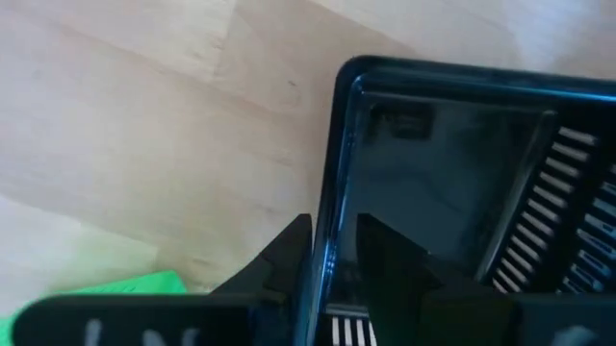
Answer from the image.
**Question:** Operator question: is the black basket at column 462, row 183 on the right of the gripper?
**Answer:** Yes.

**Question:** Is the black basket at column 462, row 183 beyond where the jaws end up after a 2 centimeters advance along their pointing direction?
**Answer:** Yes.

